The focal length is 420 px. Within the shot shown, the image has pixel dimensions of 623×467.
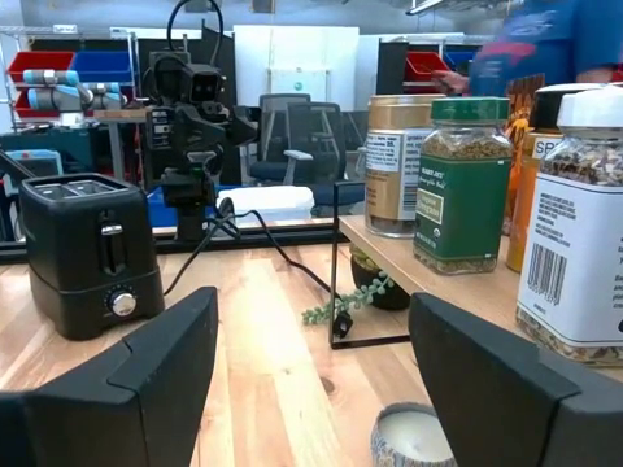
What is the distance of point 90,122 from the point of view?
2362 millimetres

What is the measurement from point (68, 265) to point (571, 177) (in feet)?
1.485

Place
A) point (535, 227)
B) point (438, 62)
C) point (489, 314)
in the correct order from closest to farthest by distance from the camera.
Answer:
point (535, 227) < point (489, 314) < point (438, 62)

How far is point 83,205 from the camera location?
0.436 metres

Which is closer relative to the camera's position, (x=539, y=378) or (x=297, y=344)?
(x=539, y=378)

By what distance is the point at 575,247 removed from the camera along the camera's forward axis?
0.557ft

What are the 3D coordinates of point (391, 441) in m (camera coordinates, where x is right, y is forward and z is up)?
(0.053, 0.288, -0.141)

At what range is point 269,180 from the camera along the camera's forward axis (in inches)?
128.42

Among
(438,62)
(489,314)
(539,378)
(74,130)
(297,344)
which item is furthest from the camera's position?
(438,62)

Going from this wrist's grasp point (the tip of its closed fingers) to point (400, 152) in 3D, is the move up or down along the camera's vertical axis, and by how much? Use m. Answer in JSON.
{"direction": "up", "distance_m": 0.080}

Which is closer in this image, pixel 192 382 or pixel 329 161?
pixel 192 382

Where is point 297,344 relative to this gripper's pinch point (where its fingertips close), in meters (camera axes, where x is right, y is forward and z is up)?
(-0.017, 0.351, -0.103)

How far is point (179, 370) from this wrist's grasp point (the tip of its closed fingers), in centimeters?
4.5

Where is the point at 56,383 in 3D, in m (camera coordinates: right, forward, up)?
(-0.037, 0.057, -0.022)

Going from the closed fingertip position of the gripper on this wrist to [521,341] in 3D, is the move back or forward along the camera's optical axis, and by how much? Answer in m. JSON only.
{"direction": "back", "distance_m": 0.029}

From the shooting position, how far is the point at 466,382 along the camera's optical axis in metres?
0.083

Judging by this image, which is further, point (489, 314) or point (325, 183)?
point (325, 183)

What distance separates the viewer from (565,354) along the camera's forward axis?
0.180 m

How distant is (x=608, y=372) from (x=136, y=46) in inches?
165.45

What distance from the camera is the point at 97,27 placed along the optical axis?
4.440 meters

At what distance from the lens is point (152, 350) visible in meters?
0.068

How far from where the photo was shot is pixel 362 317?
518 millimetres

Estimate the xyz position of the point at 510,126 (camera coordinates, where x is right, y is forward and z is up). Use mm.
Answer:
(165, 363, 89)

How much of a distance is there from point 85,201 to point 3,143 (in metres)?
2.268

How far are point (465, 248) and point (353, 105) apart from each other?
16.325ft

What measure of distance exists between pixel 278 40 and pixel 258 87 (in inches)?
21.36

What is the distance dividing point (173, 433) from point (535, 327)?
17.5 centimetres
